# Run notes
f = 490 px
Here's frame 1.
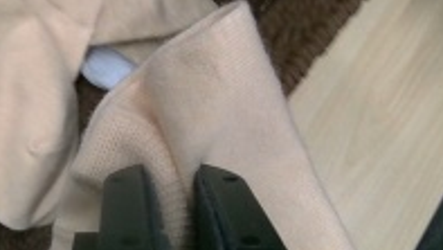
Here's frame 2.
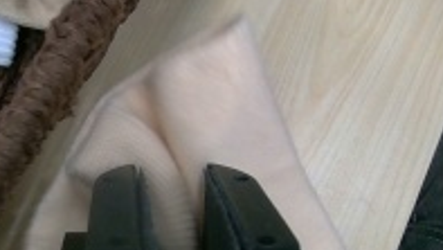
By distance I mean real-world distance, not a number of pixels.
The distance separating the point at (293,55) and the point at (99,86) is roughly 3.8 inches.
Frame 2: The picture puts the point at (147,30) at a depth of 8.8 inches.
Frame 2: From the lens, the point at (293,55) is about 9.9 inches away.
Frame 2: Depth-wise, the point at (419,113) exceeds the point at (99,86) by 2.6 inches.
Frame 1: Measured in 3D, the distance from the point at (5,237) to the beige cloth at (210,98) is 6.4 inches.
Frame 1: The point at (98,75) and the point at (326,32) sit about 4.7 inches from each other.
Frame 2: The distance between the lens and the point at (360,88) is 10.3 inches.
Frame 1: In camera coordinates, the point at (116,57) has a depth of 10.0 inches.
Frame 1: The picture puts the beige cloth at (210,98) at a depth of 4.2 inches.
